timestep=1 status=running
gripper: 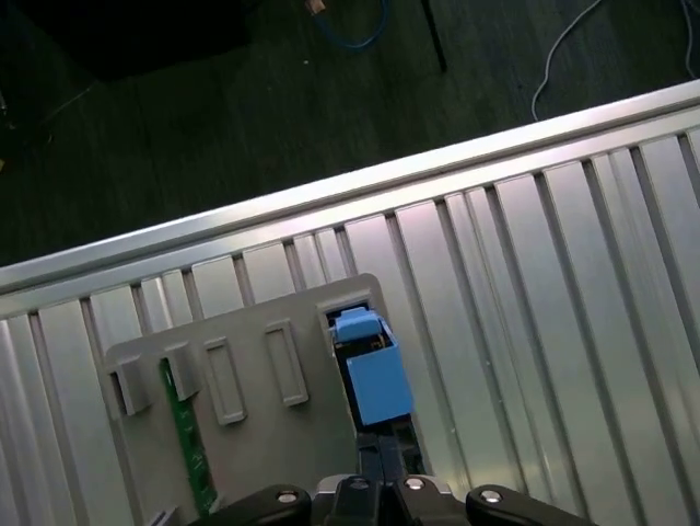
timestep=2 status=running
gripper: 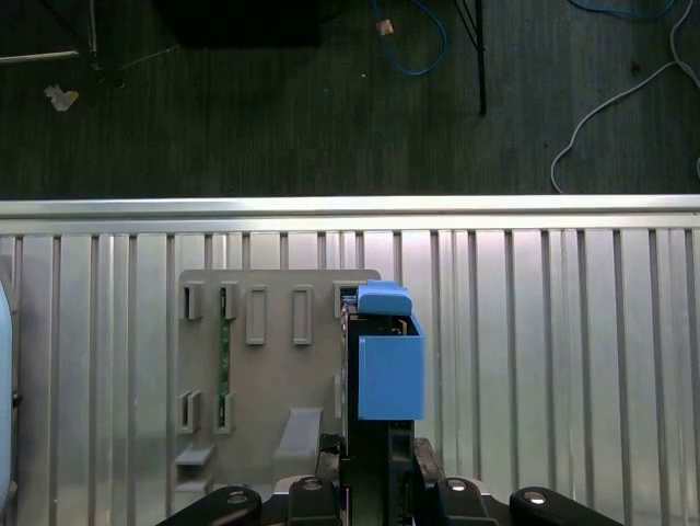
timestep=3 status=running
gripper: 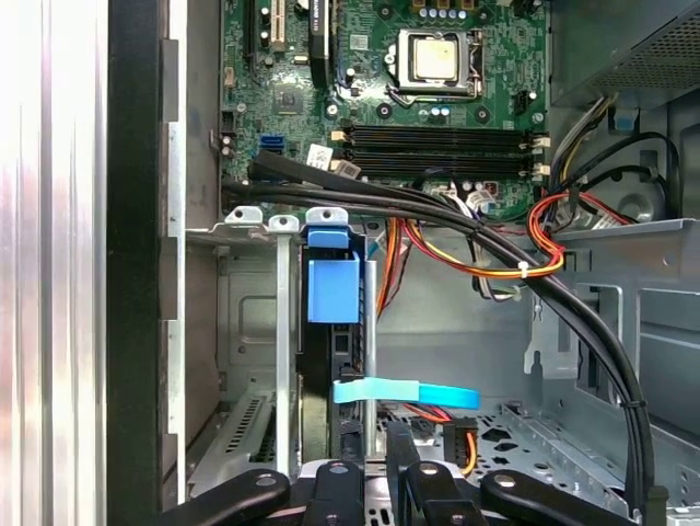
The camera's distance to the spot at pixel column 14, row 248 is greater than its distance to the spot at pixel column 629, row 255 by 8.1 cm.
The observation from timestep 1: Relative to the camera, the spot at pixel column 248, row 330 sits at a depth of 31.2 cm.
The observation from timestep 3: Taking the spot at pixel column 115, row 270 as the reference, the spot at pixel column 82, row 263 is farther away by 16.7 cm.
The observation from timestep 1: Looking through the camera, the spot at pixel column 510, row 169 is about 33.0 cm away.
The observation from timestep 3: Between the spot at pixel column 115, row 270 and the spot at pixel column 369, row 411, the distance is 11.9 cm.
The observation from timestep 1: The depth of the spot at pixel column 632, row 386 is 32.4 cm.
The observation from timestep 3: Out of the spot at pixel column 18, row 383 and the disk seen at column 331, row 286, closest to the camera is the disk seen at column 331, row 286.
